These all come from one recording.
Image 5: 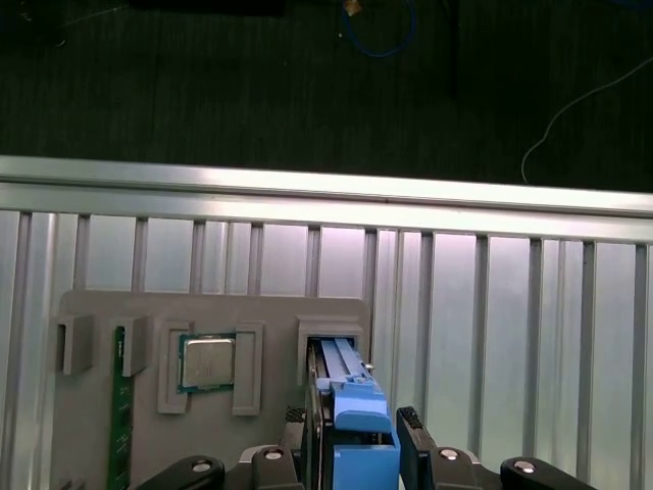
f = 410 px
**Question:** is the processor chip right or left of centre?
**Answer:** Left

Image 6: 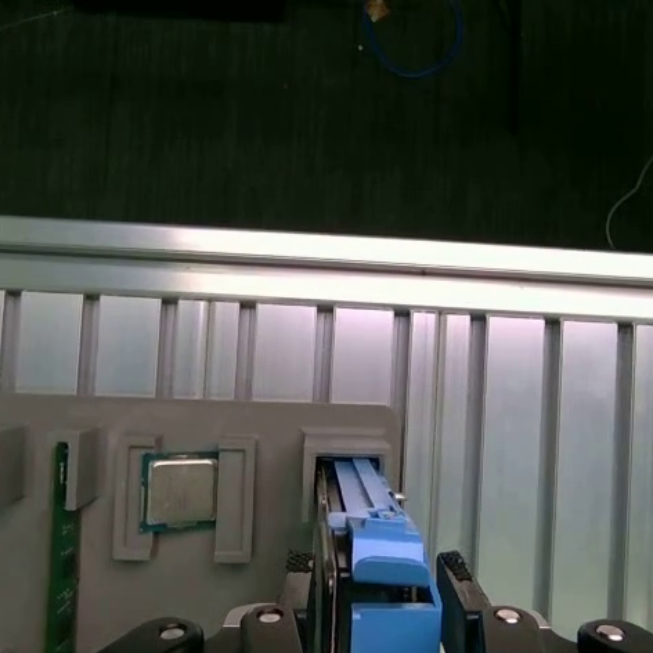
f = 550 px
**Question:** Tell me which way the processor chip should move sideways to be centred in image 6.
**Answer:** Right

